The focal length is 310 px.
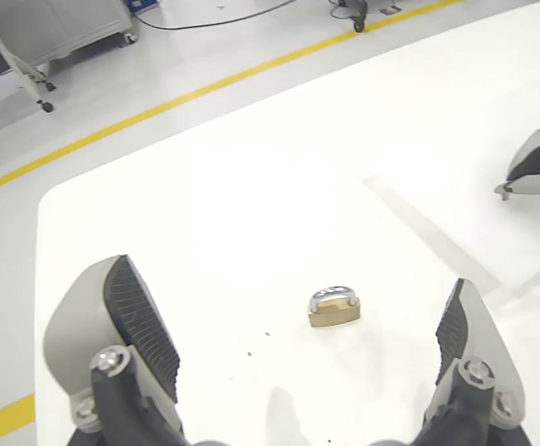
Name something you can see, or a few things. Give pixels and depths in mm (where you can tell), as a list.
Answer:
- key (500, 191)
- brass padlock (333, 308): 234 mm

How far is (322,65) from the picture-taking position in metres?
2.147

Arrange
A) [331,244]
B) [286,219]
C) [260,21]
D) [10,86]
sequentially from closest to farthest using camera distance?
[331,244]
[286,219]
[260,21]
[10,86]

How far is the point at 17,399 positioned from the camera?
118.0 centimetres

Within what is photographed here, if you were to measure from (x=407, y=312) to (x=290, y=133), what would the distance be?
28.1 cm

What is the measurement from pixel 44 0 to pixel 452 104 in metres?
3.549

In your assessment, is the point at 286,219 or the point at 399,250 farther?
the point at 286,219

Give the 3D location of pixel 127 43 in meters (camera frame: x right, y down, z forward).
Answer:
(-1.279, -1.614, 3.146)

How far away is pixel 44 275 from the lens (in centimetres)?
37.8

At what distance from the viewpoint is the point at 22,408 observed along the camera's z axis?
3.767 feet

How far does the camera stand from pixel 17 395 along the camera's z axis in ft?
3.904

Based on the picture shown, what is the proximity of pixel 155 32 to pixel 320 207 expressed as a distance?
349.0 centimetres

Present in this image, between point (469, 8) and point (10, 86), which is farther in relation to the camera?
point (10, 86)

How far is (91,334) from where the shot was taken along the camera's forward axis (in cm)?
8.4

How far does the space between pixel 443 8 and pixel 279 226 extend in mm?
2781

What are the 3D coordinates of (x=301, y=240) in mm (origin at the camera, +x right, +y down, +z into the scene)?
(33, 19, 328)

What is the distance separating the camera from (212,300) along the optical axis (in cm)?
30.8

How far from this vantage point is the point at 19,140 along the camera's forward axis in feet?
8.023
